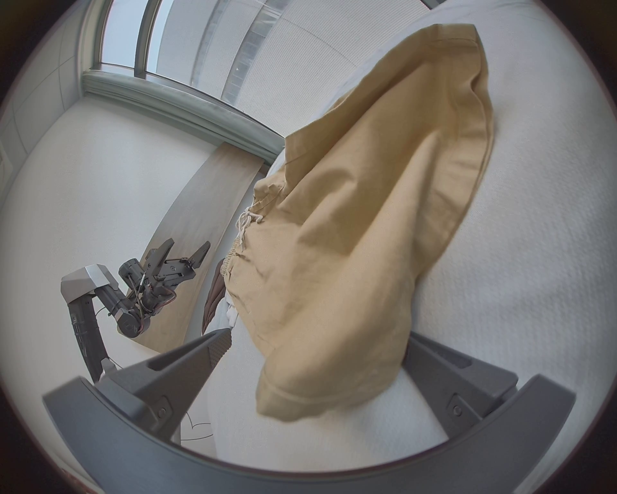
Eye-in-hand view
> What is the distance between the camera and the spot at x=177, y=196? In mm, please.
916mm
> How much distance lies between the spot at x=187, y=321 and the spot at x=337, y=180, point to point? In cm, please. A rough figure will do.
101cm
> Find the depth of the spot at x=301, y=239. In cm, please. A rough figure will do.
13cm
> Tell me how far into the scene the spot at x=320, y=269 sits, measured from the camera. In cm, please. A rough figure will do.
13cm
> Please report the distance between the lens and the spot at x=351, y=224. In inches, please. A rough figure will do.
4in
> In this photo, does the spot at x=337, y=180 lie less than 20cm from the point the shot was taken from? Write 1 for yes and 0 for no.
1
